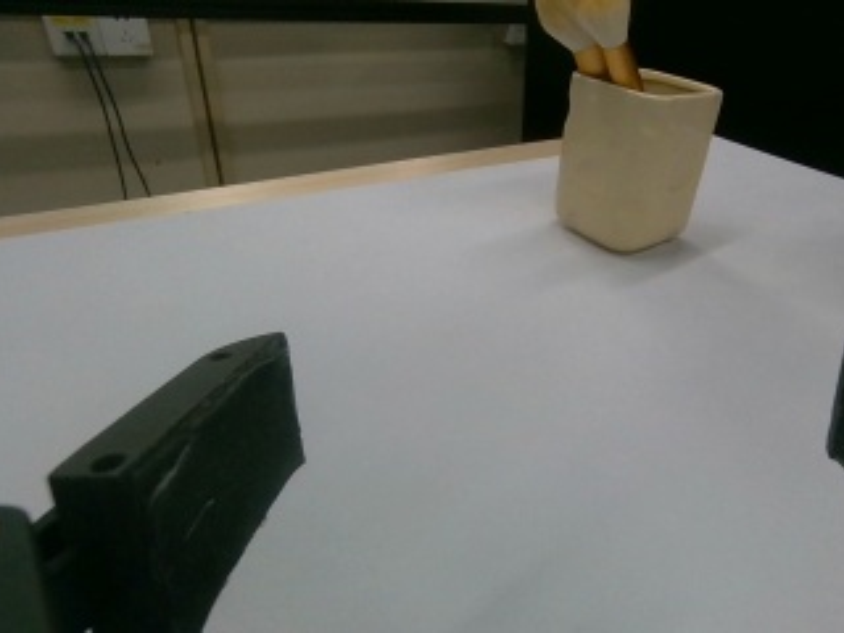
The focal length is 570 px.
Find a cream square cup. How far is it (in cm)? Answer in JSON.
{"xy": [636, 138], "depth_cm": 35.5}
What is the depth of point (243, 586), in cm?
17.7
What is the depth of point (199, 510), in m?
0.064
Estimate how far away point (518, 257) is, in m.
0.384
